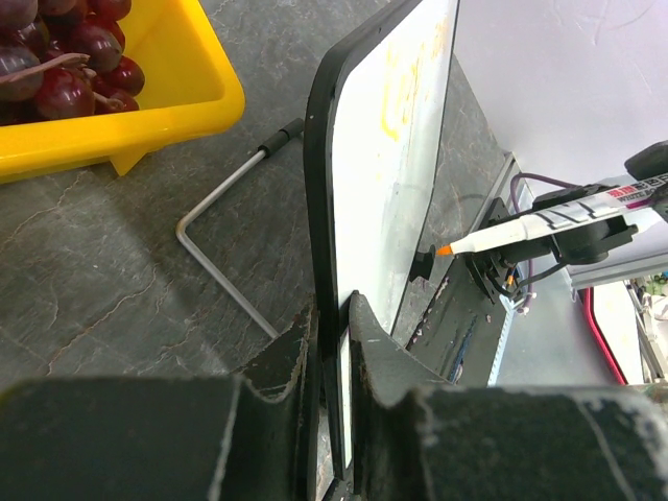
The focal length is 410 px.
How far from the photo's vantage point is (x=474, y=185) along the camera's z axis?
58.3 cm

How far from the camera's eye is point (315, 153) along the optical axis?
0.342ft

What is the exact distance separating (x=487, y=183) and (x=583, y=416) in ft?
2.113

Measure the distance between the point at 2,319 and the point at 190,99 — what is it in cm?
12.4

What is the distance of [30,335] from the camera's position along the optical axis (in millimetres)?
160

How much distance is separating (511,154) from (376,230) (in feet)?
2.278

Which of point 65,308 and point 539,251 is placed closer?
point 65,308

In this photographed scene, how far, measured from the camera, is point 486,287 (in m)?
0.488

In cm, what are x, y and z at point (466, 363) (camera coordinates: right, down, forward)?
(12.6, 11.3, 40.9)

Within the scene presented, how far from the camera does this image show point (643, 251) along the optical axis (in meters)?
0.749

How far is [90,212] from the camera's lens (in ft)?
0.624

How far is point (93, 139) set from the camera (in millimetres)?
138

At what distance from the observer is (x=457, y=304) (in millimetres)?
434

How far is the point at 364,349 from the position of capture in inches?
3.70

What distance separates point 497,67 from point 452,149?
10.30 inches

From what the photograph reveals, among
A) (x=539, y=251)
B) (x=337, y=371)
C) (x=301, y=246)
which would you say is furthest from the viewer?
(x=539, y=251)

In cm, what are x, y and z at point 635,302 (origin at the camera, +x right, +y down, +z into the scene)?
(91.5, 15.8, 125.7)

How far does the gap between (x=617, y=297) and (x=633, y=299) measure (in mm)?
308

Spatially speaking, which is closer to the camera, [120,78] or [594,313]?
[120,78]

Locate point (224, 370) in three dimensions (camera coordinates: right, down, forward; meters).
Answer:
(-0.062, 0.063, 0.218)

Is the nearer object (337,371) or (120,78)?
(337,371)

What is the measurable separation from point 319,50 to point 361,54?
298 millimetres

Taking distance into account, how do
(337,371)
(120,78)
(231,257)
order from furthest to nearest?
(231,257) → (120,78) → (337,371)
